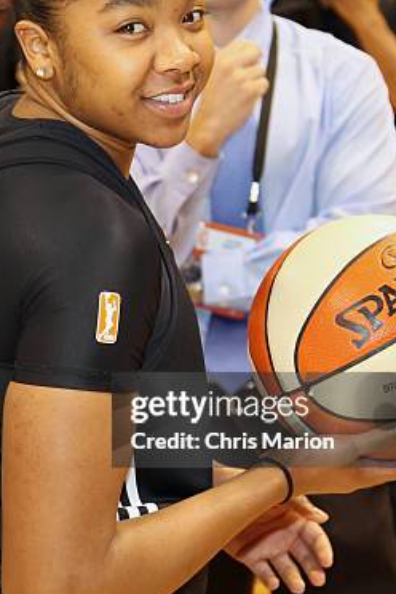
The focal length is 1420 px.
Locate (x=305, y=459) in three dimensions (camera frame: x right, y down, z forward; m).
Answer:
(0.12, 0.17, 1.54)

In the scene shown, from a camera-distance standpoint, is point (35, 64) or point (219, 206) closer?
point (35, 64)

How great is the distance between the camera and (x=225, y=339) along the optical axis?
7.78 ft

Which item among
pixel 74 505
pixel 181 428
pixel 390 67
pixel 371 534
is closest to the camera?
pixel 74 505

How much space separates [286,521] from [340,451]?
270mm

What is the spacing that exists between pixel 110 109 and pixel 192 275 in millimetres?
893

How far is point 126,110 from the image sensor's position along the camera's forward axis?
4.86 ft

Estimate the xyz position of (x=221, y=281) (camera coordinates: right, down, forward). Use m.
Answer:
(0.04, -0.02, 2.30)

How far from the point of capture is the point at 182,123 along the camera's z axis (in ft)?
5.02

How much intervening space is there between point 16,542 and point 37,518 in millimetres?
35

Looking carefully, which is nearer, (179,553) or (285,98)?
(179,553)

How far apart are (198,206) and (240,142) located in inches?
7.0

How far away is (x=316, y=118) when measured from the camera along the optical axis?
93.1 inches

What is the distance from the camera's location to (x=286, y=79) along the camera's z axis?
2.40 m

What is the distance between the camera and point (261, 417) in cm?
184

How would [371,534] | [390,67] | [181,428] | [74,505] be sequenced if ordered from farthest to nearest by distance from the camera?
[390,67] → [371,534] → [181,428] → [74,505]

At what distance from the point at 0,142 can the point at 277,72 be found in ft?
3.46

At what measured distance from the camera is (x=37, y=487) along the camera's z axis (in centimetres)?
129

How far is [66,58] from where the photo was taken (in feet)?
4.84

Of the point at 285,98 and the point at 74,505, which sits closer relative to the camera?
the point at 74,505

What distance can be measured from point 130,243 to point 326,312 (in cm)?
44

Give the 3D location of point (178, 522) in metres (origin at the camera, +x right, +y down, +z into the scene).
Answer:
(-0.02, 0.22, 1.42)

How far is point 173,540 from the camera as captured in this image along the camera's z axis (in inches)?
55.5
